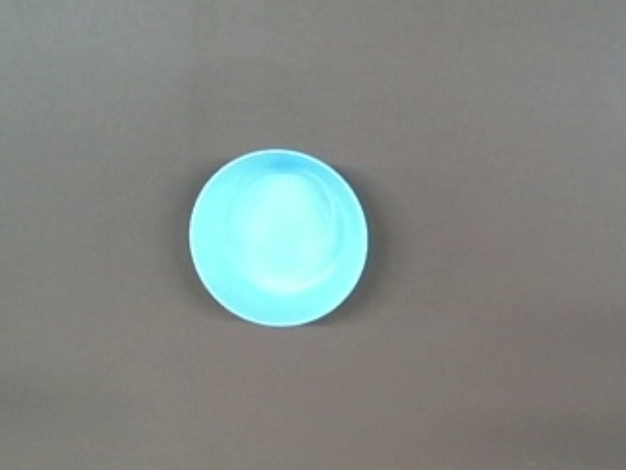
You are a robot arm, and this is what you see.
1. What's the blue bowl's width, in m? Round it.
0.12
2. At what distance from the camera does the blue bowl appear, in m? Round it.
0.54
